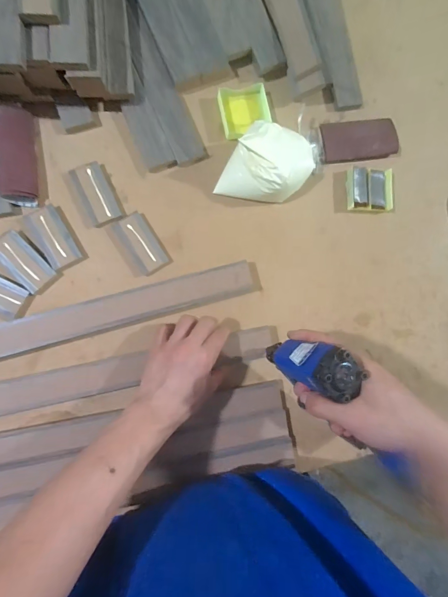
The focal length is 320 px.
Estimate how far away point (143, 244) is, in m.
0.428
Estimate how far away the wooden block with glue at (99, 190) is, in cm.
42.8
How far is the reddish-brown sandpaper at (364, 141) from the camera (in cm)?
47.3
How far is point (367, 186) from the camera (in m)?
0.469
